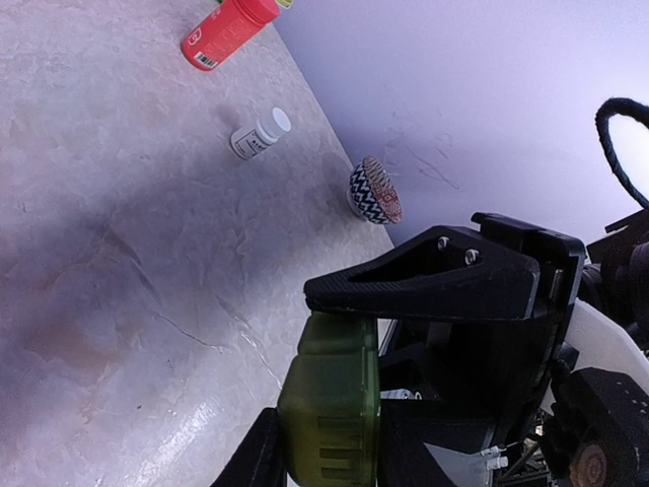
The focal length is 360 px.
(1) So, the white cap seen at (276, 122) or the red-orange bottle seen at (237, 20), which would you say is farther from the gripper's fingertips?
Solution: The red-orange bottle
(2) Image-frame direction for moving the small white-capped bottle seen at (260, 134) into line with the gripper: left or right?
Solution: Right
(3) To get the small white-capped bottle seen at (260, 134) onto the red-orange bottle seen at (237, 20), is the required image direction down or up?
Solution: Up
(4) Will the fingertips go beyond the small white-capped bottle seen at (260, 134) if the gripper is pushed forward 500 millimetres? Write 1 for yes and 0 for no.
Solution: 1
